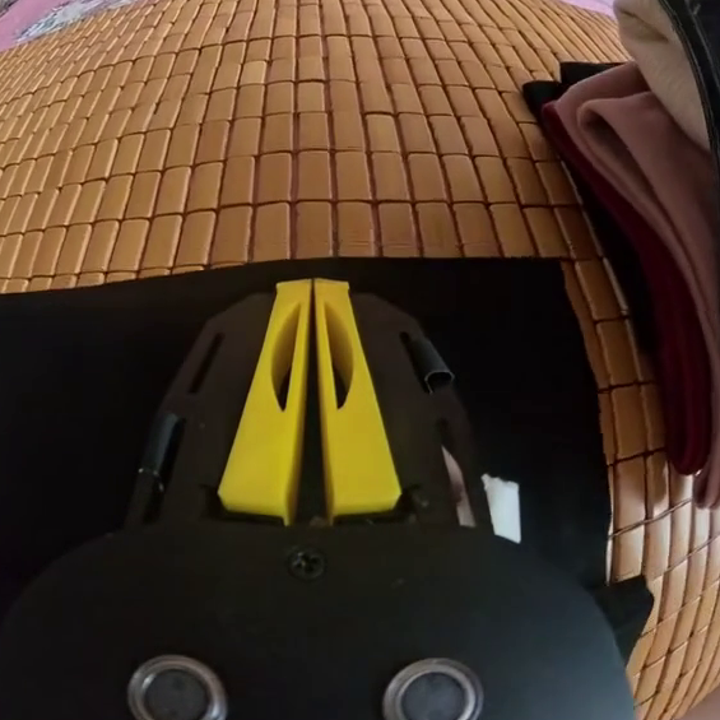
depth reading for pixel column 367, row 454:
0.072 m.
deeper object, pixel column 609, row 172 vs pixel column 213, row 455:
Pixel column 609, row 172.
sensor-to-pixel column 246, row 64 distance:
0.225 m.
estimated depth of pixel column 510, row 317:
0.182 m.
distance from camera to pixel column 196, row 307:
0.174 m.
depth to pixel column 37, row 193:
0.191 m.
